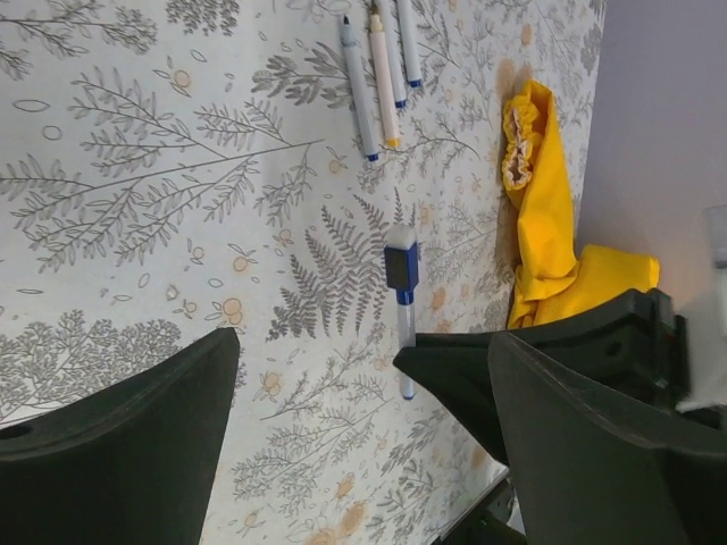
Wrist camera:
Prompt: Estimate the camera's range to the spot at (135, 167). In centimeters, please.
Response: Approximately 22.1 centimeters

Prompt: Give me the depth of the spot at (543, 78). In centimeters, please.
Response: Approximately 50.5 centimeters

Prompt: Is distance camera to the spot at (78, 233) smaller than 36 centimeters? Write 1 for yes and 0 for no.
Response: 1

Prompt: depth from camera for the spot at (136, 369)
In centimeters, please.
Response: Approximately 23.8 centimeters

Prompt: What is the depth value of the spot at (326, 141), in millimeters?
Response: Approximately 301 millimeters

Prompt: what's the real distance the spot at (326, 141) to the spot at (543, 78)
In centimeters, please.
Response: Approximately 31.8 centimeters

